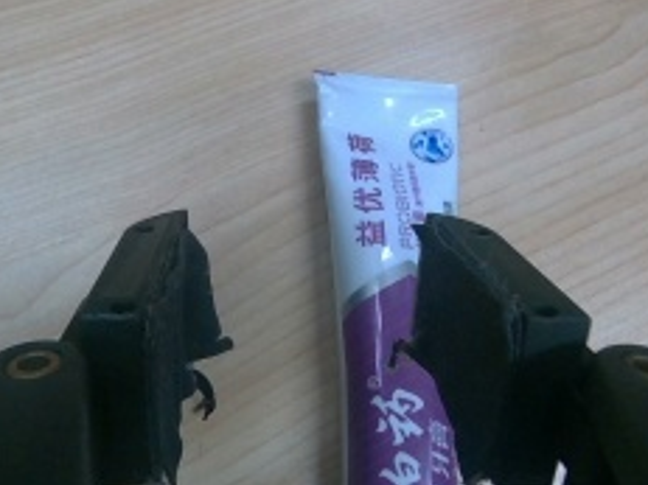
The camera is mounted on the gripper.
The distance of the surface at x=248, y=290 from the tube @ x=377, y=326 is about 42 millimeters.
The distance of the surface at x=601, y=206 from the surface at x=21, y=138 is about 185 millimeters.
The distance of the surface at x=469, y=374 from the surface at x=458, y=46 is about 152 millimeters.
